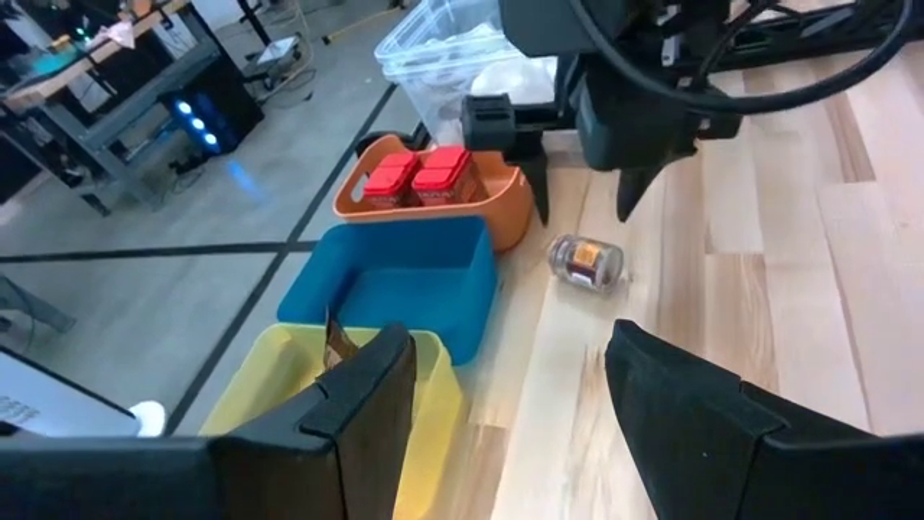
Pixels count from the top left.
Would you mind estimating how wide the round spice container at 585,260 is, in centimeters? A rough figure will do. 4 cm
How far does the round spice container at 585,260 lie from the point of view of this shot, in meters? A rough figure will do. 0.41 m
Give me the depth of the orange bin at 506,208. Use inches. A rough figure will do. 18 in
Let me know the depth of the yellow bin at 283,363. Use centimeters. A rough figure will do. 44 cm
